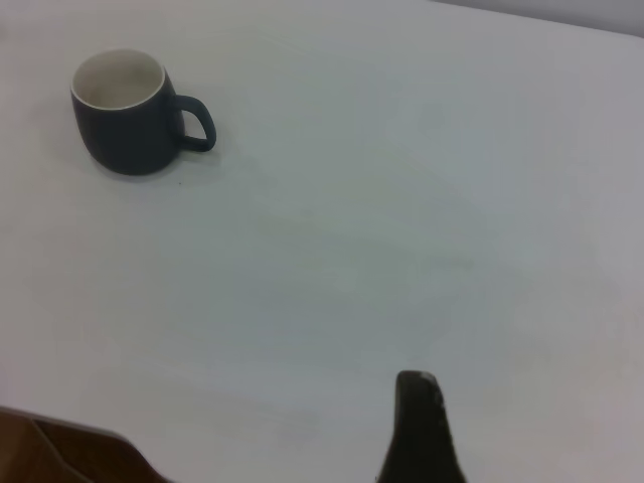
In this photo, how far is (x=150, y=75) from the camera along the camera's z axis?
1.756 ft

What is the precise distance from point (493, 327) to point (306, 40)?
388mm

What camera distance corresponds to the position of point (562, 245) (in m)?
0.556

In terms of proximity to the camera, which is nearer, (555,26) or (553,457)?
(553,457)

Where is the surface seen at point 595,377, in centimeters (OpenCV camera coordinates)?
(22.1, 10.4, 49.0)

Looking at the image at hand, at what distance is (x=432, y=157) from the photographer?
60.9 cm

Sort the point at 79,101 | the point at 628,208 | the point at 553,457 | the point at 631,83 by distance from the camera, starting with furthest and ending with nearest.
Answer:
the point at 631,83
the point at 628,208
the point at 79,101
the point at 553,457

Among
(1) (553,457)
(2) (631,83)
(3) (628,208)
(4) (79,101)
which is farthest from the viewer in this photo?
(2) (631,83)

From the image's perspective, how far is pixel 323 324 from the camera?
0.511 meters

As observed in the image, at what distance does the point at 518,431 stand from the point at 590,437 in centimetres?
5.3

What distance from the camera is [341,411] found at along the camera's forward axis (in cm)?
47.3

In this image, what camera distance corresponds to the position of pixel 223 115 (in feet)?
2.085

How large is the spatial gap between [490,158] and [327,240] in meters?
0.190

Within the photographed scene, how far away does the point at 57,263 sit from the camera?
0.539m

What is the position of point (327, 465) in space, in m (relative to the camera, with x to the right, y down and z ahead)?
(0.008, 0.161, 0.452)

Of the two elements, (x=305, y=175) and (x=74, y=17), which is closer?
(x=305, y=175)

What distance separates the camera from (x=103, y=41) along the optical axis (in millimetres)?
691

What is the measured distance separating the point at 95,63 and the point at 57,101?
14.2 cm

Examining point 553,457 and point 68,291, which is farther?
point 68,291

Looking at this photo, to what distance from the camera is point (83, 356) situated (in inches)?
19.45

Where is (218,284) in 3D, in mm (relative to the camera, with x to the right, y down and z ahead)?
(-85, 33, 530)

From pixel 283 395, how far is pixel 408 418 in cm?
38.7

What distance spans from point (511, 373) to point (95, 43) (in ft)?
1.826
